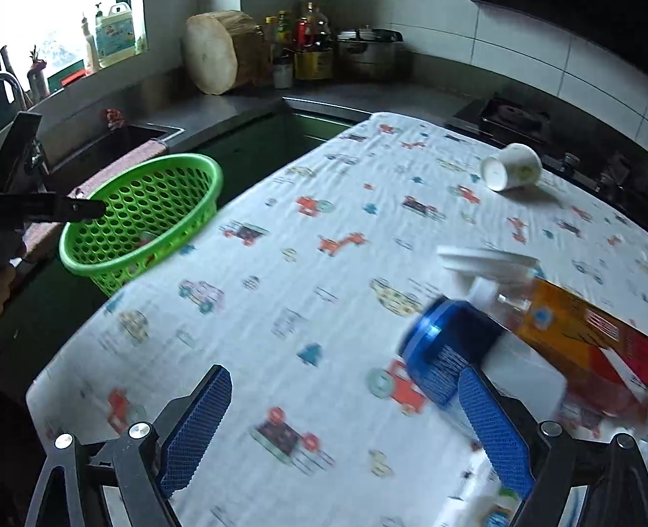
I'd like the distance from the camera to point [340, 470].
Roughly 0.160 meters
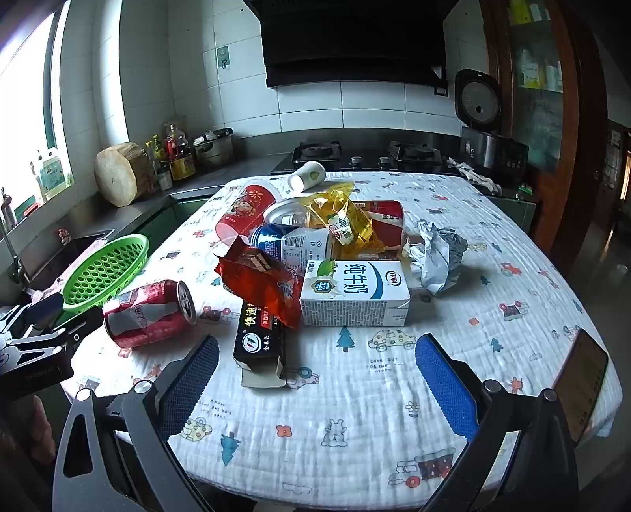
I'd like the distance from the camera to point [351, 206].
Roughly 0.283 meters
